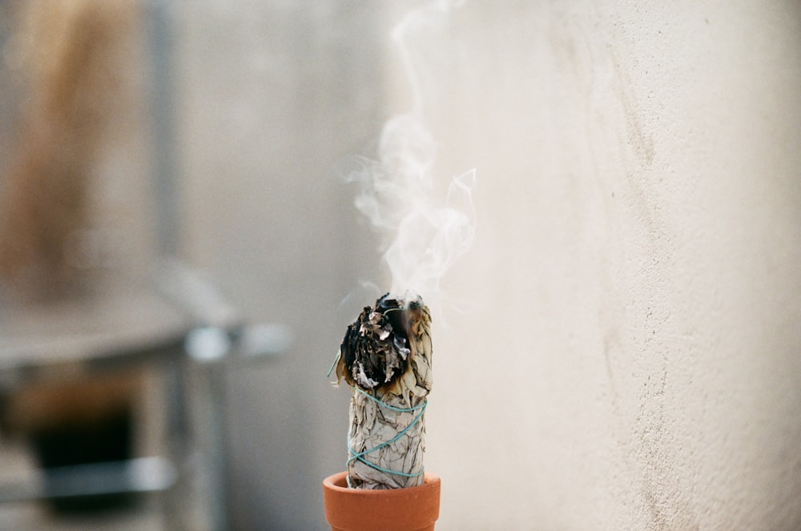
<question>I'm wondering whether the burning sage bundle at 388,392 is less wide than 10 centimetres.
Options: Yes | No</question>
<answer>Yes</answer>
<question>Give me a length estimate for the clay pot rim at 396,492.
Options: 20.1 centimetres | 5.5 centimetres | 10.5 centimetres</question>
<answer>5.5 centimetres</answer>
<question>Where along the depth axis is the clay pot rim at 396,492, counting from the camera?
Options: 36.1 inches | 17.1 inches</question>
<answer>17.1 inches</answer>
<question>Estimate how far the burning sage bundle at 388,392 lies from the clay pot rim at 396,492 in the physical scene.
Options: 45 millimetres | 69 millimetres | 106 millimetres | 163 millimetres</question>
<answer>45 millimetres</answer>
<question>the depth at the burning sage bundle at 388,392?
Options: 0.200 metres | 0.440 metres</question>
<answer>0.440 metres</answer>
